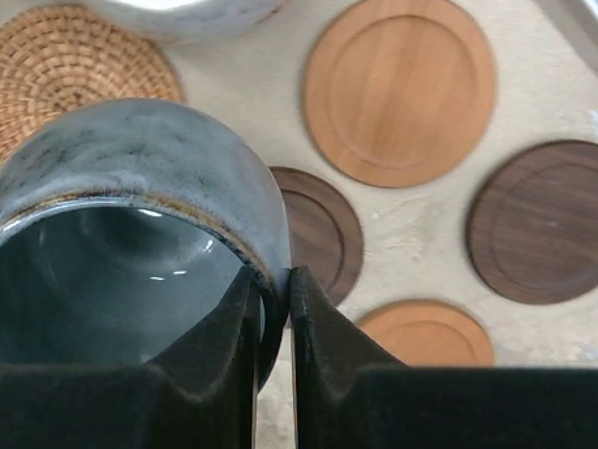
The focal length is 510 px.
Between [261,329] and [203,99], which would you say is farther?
[203,99]

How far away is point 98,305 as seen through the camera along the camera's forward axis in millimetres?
174

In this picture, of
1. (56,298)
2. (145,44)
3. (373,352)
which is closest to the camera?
(373,352)

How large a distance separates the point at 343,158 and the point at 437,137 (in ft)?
0.15

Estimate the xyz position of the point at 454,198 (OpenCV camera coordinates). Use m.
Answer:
(0.079, -0.013, 0.264)

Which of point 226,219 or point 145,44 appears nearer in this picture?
point 226,219

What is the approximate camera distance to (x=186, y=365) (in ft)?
0.26

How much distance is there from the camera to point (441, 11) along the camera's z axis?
22.7 centimetres

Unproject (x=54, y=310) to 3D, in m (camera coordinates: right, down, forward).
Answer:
(-0.078, 0.027, 0.159)

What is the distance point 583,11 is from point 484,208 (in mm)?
100

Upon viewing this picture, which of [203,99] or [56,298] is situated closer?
[56,298]

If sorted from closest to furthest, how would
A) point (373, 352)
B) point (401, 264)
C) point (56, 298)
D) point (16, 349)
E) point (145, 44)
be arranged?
1. point (373, 352)
2. point (16, 349)
3. point (56, 298)
4. point (145, 44)
5. point (401, 264)

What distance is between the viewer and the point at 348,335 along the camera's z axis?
0.310 feet

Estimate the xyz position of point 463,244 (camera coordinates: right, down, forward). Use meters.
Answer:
(0.086, 0.010, 0.273)

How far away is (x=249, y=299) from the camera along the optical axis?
117mm

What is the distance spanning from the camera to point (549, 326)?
29.3cm

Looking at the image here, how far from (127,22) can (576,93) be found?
0.680 ft

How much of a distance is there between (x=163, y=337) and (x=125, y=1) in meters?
0.11

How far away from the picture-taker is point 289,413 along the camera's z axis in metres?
0.31

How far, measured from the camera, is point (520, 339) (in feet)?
0.97

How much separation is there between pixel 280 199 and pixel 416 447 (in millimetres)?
122

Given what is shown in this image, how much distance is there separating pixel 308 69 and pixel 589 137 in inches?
5.64

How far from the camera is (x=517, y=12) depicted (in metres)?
0.23
